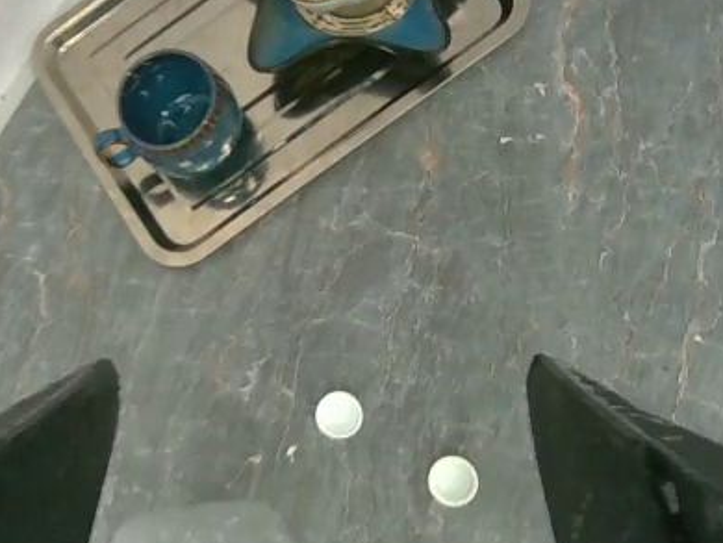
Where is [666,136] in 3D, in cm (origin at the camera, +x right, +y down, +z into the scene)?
(21.2, -9.4, 51.5)

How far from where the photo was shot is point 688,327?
481 millimetres

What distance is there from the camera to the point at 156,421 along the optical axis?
1.686 ft

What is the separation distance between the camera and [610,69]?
532 millimetres

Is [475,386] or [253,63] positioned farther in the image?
[253,63]

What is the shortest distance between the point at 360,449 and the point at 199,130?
0.243 metres

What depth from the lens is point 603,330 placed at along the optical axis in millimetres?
488

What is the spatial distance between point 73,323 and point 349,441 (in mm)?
229

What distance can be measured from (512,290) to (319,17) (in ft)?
0.802

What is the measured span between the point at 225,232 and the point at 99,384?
406 mm

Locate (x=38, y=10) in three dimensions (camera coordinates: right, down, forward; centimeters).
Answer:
(-28.0, -22.6, 61.4)

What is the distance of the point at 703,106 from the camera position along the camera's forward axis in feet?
1.693

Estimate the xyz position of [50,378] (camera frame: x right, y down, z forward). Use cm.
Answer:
(-23.3, 8.1, 53.4)

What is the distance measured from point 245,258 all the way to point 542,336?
0.218m

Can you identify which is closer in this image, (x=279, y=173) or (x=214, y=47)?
(x=279, y=173)

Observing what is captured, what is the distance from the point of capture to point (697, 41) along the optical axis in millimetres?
529

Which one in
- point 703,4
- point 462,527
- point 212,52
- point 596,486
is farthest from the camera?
point 212,52

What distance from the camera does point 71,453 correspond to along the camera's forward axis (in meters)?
0.119

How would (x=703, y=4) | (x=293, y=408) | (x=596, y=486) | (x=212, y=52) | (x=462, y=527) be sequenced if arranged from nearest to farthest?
(x=596, y=486) → (x=462, y=527) → (x=293, y=408) → (x=703, y=4) → (x=212, y=52)

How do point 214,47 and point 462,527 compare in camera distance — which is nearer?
point 462,527

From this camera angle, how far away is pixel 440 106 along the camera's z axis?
1.785ft

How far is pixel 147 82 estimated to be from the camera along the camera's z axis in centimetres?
51.9

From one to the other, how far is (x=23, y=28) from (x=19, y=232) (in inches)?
7.17
